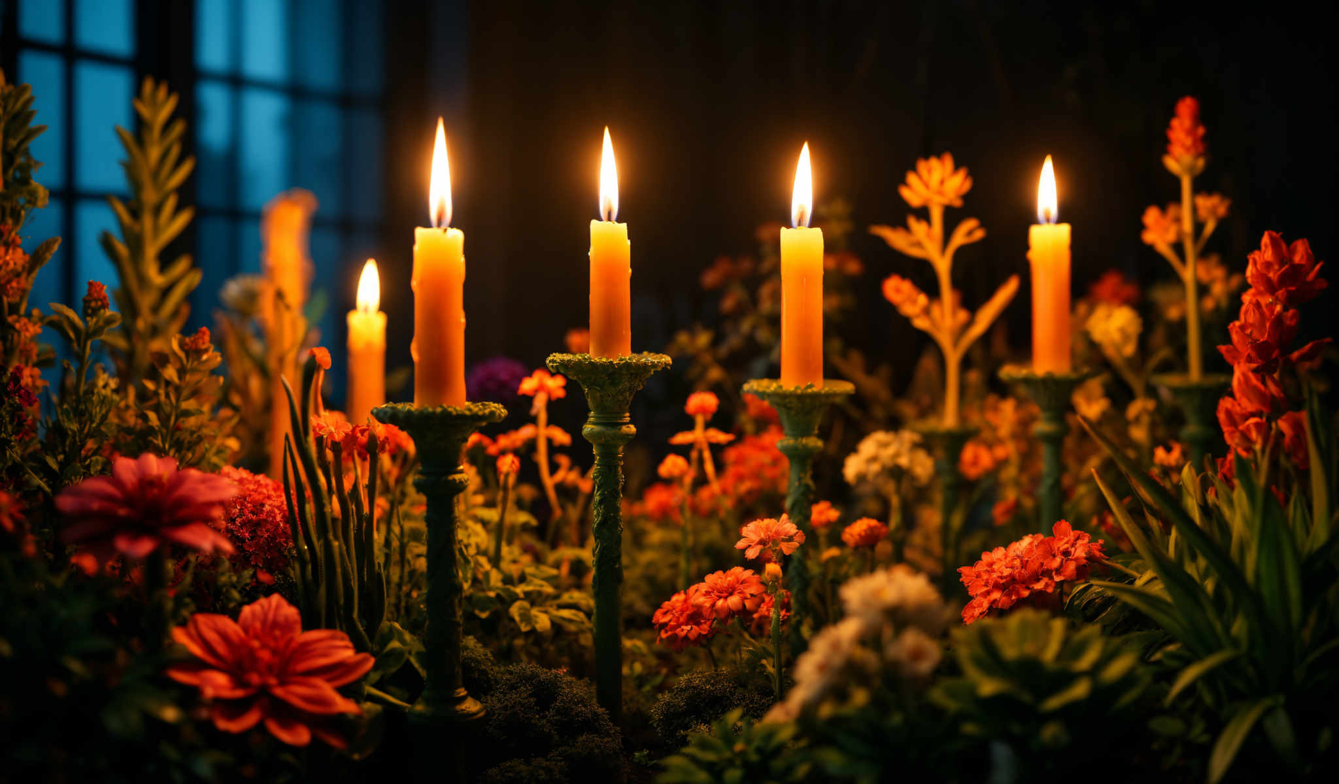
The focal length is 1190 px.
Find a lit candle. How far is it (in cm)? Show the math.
Pixel: (439, 294)
Endpoints: (439, 118), (439, 404)
Span in the image = 404 - 118 = 286 px
Real span ≈ 14.3 cm
Distance from the camera = focal length × real span / span in the image = 1190 × 14.3 / 286 = 59.5 cm
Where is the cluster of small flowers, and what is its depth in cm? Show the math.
Pixel: (1268, 352)
Endpoints: (1231, 478), (1281, 237)
Span in the image = √((1281 - 1231)² + (478 - 237)²) = 246 px
Real span ≈ 13.1 cm
Distance from the camera = focal length × real span / span in the image = 1190 × 13.1 / 246 = 63.4 cm
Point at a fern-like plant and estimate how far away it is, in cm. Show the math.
Pixel: (152, 236)
Endpoints: (144, 377), (159, 83)
Span in the image = √((159 - 144)² + (377 - 83)²) = 294 px
Real span ≈ 16.1 cm
Distance from the camera = focal length × real span / span in the image = 1190 × 16.1 / 294 = 65.2 cm
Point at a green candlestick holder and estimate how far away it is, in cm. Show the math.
Pixel: (608, 498)
Endpoints: (608, 359), (616, 722)
Span in the image = √((616 - 608)² + (722 - 359)²) = 363 px
Real span ≈ 20.2 cm
Distance from the camera = focal length × real span / span in the image = 1190 × 20.2 / 363 = 66.2 cm
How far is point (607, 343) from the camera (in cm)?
64.9
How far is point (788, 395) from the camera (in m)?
0.659
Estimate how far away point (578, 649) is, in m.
0.768
